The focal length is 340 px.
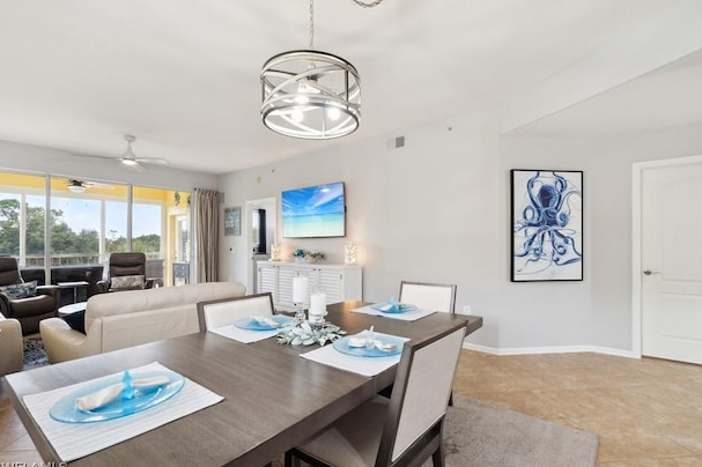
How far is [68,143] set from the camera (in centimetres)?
509

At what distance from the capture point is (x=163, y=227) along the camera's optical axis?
6.87 metres

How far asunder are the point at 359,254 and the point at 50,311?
3926 millimetres

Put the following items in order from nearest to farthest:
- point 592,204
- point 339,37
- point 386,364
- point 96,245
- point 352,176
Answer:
point 386,364, point 339,37, point 592,204, point 352,176, point 96,245

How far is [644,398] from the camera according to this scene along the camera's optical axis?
100.0 inches

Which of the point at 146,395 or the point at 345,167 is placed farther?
the point at 345,167

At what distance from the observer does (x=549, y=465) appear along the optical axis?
1799mm

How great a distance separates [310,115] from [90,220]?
4.54 meters

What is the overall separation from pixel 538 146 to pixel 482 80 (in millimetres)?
1063

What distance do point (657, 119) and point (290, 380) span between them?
3.89 meters

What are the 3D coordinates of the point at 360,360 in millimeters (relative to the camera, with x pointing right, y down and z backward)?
(39, 508, -1340)

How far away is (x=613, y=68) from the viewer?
2413 mm

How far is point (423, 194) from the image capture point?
4.09m

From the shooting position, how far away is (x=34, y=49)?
8.51 ft

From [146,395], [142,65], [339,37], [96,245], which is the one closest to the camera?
[146,395]

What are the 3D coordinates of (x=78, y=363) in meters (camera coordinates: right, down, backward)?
(-1.05, 0.50, -1.31)

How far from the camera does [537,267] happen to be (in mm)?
3507

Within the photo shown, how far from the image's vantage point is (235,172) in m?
7.02

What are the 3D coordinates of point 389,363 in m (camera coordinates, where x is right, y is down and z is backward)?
(0.15, 0.51, -1.30)

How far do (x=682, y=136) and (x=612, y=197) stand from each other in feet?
2.54

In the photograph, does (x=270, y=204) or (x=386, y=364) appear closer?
(x=386, y=364)

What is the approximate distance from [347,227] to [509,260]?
7.44 ft

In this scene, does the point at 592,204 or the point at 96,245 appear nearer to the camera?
the point at 592,204
